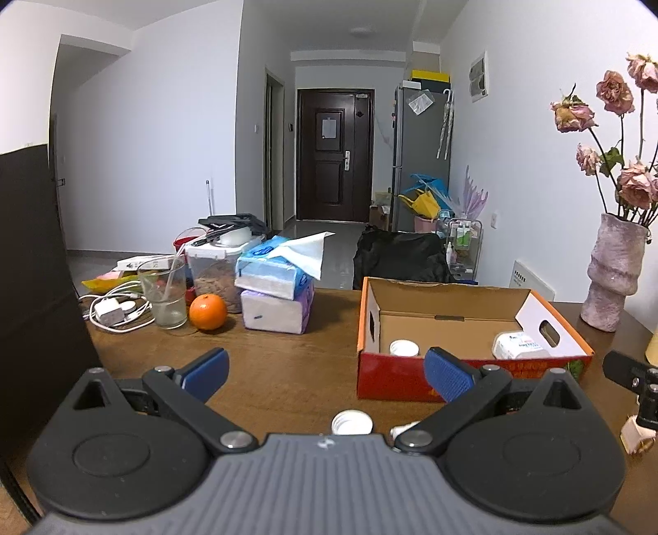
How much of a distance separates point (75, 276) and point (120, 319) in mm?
2948

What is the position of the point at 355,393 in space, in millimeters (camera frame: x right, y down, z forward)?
(33, 145, 355)

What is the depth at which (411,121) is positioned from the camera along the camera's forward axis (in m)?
2.61

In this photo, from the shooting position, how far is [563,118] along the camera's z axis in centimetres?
29.5

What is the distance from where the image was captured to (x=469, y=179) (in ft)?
7.08

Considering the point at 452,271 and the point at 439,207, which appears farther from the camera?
the point at 439,207

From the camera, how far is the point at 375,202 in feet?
14.90

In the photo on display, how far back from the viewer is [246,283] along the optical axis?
1.524 ft

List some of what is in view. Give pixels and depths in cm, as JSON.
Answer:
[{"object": "white ribbed-cap bottle", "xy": [352, 423], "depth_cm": 29.2}]

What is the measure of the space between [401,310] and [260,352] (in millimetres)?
257

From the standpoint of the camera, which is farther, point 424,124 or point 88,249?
point 88,249

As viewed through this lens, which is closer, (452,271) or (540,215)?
(540,215)

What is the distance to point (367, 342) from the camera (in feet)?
1.16

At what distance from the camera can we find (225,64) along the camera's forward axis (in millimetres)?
2156

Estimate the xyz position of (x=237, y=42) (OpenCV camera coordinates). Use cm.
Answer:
(-80.5, -205.5, 207.4)

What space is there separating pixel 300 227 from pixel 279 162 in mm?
964

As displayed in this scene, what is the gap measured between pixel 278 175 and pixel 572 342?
387.8 centimetres

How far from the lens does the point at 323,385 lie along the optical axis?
37.0 centimetres
